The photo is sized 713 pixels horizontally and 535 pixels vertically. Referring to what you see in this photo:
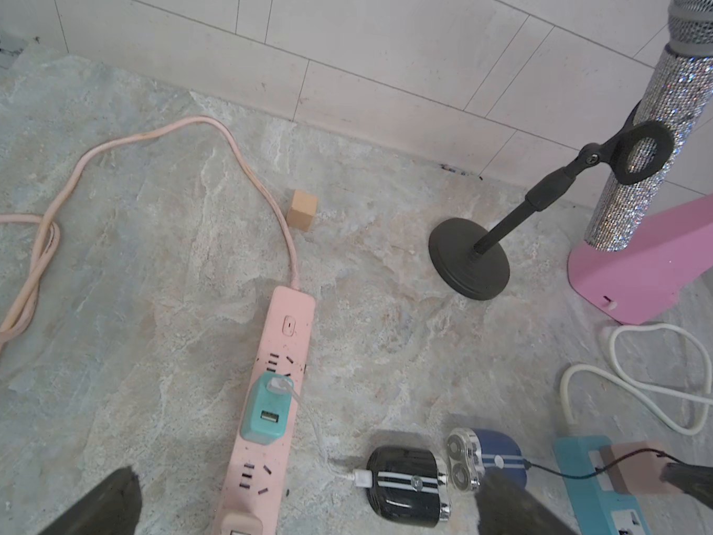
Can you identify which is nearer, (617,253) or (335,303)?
(335,303)

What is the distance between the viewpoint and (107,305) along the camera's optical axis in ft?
0.947

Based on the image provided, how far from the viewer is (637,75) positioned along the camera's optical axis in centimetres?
54.8

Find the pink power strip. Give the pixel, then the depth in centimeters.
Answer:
[282,343], 31.3 centimeters

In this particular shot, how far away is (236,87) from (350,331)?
359mm

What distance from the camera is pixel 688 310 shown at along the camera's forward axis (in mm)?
655

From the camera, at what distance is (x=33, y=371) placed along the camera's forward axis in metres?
0.242

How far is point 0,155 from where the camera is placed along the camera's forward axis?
0.312 metres

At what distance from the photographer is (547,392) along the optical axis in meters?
0.440

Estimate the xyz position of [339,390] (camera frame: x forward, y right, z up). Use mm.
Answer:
(341, -19, -114)

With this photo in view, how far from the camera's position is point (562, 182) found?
1.274 feet

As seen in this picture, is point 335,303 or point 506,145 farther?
point 506,145

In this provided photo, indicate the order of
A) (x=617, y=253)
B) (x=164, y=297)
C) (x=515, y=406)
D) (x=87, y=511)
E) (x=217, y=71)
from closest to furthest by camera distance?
1. (x=87, y=511)
2. (x=164, y=297)
3. (x=515, y=406)
4. (x=217, y=71)
5. (x=617, y=253)

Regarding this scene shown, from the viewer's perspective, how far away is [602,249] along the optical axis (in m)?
0.424

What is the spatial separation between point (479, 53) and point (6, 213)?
572 mm

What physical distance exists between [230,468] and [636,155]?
42.2cm

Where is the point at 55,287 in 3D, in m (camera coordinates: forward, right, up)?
(0.277, -0.267, -0.016)

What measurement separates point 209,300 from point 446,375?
10.44 inches

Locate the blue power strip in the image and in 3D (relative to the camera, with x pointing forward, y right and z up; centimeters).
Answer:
(587,510), at (36.4, 21.9, -21.9)
